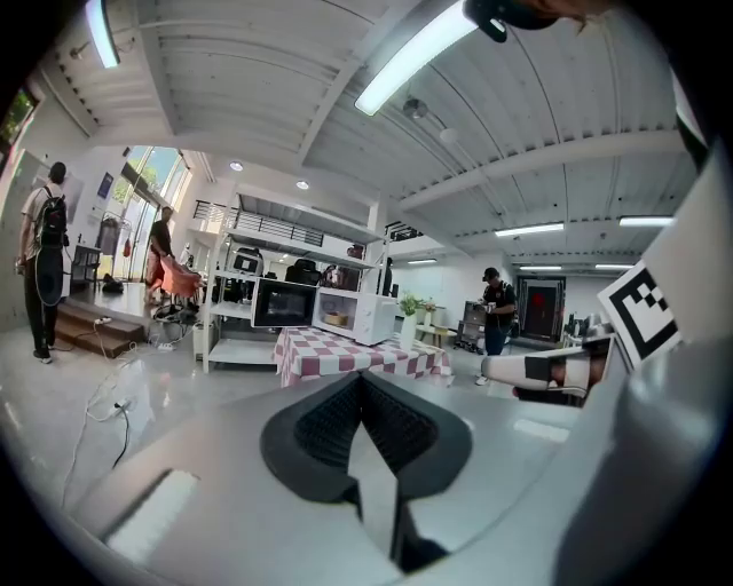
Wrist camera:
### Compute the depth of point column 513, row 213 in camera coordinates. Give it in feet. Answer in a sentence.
The z-distance from the camera to point column 513, row 213 is 8.1 feet.

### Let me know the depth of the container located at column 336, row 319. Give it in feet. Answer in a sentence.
The container located at column 336, row 319 is at a depth of 3.2 feet.

